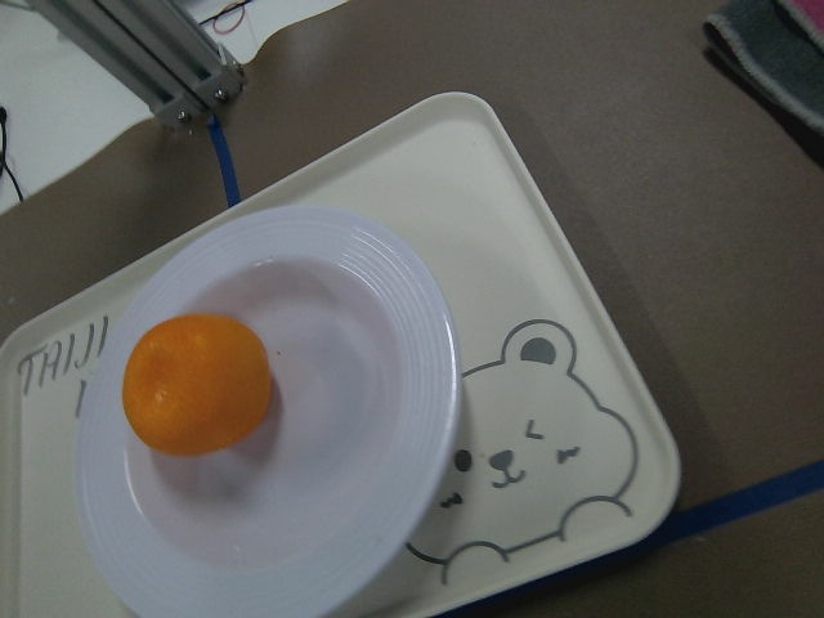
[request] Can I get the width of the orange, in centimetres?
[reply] roughly 6.5 centimeters
